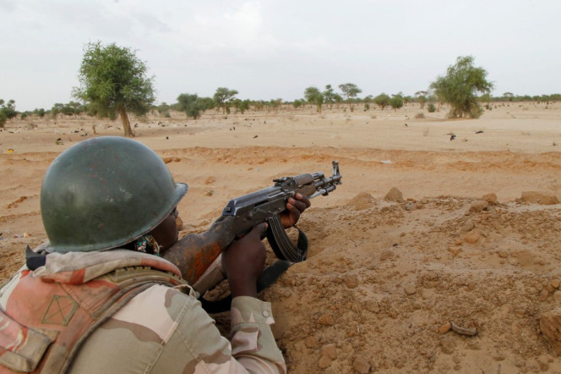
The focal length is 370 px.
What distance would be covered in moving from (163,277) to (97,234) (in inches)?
14.4

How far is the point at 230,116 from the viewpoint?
45092 mm

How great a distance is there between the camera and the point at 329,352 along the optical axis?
195 centimetres

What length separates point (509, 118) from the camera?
2221 cm

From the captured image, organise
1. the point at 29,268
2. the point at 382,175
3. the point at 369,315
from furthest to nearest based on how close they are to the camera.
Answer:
1. the point at 382,175
2. the point at 369,315
3. the point at 29,268

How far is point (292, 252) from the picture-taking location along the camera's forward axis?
2948mm

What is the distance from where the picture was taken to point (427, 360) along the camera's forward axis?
71.7 inches

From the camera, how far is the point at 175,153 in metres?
11.2

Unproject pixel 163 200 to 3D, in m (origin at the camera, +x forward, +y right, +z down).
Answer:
(1.78, -0.56, 0.06)

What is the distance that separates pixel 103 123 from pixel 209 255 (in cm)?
3514

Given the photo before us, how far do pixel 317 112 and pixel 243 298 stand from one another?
44.8m

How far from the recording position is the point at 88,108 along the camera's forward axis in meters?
22.5

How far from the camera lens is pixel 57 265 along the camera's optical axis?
124cm

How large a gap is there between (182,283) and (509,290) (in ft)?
5.85

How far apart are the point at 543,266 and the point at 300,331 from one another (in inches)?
63.6

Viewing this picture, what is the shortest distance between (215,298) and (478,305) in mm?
1718

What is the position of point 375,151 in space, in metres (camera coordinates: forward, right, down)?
(8.99, 2.33, -0.86)

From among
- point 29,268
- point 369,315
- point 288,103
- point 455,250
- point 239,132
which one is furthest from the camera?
point 288,103

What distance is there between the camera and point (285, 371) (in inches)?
69.5

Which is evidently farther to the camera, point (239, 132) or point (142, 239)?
point (239, 132)

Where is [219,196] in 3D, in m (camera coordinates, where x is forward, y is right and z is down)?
(7.12, -1.17, 0.19)

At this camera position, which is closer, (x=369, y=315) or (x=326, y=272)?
(x=369, y=315)

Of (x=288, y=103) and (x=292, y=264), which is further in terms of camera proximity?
(x=288, y=103)
